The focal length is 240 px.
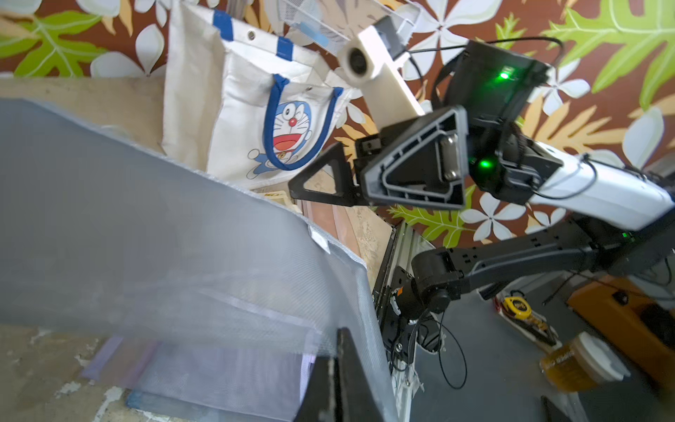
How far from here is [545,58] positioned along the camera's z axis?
18.65 inches

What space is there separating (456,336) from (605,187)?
1.267ft

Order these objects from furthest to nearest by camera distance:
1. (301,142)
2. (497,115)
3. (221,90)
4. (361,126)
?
(361,126)
(301,142)
(221,90)
(497,115)

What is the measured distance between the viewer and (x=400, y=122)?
0.19m

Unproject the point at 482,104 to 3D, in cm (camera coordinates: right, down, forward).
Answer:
(13.4, -8.8, 21.5)

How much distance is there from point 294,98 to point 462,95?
0.895 feet

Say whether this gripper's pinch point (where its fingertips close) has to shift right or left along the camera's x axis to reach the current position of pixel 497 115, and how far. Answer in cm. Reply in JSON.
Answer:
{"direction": "right", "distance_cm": 14.9}

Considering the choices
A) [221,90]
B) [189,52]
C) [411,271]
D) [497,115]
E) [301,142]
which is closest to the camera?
[497,115]

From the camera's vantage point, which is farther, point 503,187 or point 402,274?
point 402,274

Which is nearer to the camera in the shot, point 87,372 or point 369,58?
point 369,58

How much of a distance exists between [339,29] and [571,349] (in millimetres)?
924

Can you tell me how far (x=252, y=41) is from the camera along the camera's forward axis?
17.99 inches

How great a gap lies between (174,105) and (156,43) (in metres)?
0.30

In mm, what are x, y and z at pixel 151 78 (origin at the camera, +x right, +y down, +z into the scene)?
(-449, -296, 573)

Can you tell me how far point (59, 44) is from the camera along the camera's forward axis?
0.42m

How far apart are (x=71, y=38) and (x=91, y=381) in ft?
1.82

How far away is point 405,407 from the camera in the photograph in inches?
14.27

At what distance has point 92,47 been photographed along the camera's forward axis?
46.7 centimetres

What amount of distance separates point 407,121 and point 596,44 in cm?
54.9

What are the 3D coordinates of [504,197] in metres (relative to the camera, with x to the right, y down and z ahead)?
(0.179, -0.011, 0.252)

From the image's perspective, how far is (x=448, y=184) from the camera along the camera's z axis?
157 millimetres

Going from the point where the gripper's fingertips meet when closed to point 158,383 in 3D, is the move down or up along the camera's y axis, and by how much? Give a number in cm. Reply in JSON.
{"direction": "down", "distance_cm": 11.5}

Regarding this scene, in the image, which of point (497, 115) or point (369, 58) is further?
point (497, 115)

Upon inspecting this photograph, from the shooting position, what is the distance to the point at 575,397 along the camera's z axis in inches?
23.51

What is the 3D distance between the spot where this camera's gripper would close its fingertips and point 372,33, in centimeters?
19.8

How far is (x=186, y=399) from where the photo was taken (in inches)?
9.33

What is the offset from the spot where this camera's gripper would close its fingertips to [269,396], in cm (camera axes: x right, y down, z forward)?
(-7.6, 15.1, 17.5)
